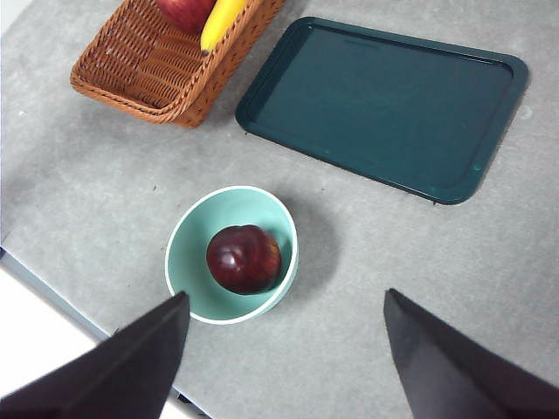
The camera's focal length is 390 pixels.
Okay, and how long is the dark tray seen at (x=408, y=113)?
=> 26.5 cm
